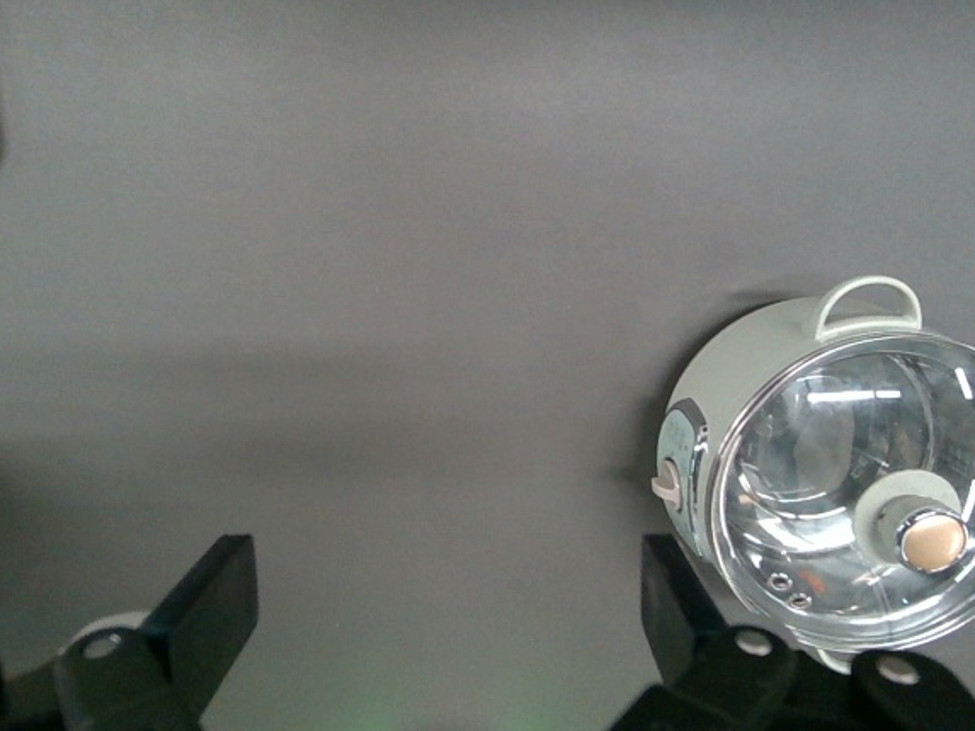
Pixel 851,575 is 12.5 cm above the table.
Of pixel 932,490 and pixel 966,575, pixel 966,575 is lower.
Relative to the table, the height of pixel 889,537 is 16.7 cm.
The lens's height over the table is 54.9 cm.
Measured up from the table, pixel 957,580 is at 12.8 cm.
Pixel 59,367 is 0.0 cm above the table.
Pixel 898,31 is 0.0 cm above the table.
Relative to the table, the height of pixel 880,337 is 11.3 cm.
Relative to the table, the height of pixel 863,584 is 12.8 cm.
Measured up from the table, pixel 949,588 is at 13.0 cm.
